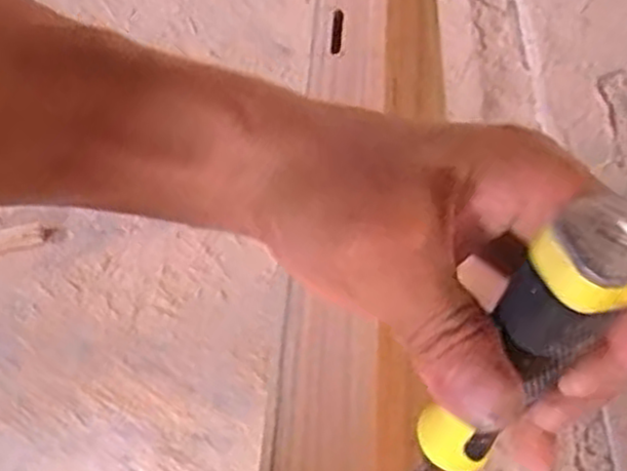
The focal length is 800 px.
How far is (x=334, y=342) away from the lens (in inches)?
20.03

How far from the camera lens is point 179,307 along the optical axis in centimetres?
108.7

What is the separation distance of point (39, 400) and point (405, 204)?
923 millimetres

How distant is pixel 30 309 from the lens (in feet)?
3.61

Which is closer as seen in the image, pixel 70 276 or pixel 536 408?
pixel 536 408

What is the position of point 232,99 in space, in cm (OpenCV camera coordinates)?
(-2.6, -4.4, 25.6)

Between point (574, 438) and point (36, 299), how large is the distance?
2.369 feet

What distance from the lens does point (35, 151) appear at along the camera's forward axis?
0.917 feet

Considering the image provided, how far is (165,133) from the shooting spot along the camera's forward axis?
0.26 m

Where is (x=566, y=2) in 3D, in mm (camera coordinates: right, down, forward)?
(411, -377, 1273)

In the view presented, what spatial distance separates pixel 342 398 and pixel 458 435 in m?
0.23

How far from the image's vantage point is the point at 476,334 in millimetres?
222

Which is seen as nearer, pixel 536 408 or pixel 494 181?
pixel 494 181

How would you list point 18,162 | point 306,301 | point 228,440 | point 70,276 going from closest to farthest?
point 18,162 < point 306,301 < point 228,440 < point 70,276

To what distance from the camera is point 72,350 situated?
105.9cm

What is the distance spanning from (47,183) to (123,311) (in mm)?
825

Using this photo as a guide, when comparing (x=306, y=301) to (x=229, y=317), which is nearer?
(x=306, y=301)

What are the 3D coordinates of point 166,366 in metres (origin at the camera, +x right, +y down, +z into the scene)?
(-0.189, 0.170, 1.039)

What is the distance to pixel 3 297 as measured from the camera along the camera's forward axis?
111.6 centimetres

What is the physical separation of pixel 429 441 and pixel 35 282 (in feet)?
3.09

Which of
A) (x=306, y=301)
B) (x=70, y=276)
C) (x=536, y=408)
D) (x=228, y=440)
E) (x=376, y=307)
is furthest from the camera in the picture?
(x=70, y=276)

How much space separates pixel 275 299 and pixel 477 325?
0.86 m

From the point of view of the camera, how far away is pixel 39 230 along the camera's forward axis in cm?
116.2
